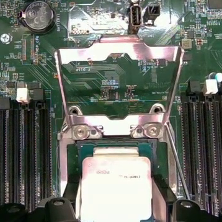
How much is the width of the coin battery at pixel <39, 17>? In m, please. 0.023 m.
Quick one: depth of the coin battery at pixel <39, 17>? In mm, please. 167 mm.
